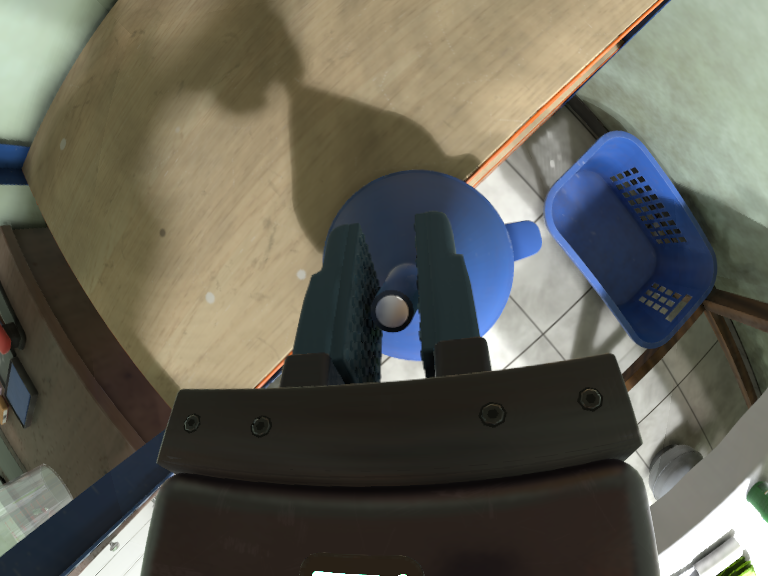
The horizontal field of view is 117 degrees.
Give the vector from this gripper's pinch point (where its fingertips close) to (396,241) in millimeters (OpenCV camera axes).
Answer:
(1, -11, 34)

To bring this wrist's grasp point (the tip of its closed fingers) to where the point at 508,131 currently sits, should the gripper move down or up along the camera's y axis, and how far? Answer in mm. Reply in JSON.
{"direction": "up", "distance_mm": 102}

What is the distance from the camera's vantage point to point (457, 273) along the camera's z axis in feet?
0.306

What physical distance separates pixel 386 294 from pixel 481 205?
0.401 feet

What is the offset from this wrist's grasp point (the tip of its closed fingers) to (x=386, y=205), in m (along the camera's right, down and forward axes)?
(-0.003, -0.033, 0.059)

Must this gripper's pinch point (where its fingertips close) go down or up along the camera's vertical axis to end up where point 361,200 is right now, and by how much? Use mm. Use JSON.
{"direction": "up", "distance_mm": 40}

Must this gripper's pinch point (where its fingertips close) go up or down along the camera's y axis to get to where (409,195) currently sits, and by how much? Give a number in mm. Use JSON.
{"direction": "up", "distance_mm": 38}

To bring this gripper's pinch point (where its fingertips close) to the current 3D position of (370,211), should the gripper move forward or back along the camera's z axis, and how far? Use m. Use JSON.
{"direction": "forward", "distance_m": 0.063}

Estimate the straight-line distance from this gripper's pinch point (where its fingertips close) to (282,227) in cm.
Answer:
17.2

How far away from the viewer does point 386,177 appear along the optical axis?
0.694ft

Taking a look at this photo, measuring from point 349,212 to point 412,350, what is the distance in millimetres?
86

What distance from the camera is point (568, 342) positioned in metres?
1.180

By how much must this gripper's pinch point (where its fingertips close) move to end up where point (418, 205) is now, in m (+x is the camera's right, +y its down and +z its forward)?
(0.012, -0.031, 0.052)

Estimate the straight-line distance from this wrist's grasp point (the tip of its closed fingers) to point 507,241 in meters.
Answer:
0.102

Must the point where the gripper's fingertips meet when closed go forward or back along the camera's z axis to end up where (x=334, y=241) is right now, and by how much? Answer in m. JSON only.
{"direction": "back", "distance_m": 0.018}

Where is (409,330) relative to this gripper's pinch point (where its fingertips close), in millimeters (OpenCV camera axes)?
(8, 31, 52)

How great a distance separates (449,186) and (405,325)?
0.122 metres

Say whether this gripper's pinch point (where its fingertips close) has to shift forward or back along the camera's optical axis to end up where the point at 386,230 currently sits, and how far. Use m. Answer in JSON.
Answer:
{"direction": "forward", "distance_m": 0.043}

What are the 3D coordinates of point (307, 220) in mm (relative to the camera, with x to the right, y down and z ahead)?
(-57, -50, 273)

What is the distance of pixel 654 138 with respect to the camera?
0.794 meters
